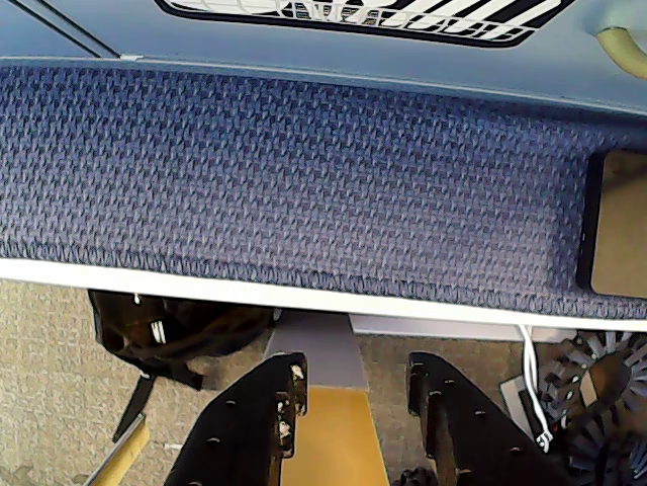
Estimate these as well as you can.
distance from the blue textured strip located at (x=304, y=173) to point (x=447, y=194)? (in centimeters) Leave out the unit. 7.5
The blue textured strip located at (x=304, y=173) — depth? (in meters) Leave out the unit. 0.345
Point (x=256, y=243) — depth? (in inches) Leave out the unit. 13.8
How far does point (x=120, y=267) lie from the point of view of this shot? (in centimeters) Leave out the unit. 35.0
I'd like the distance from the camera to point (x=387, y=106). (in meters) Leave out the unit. 0.340
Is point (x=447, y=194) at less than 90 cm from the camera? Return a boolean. true
